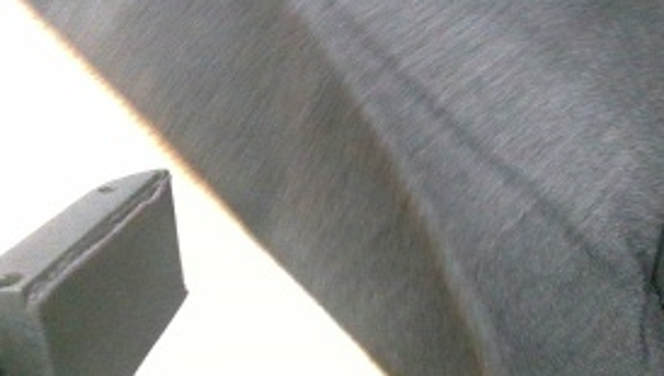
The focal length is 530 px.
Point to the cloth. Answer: [602, 57]
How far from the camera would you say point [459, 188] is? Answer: 12.7cm
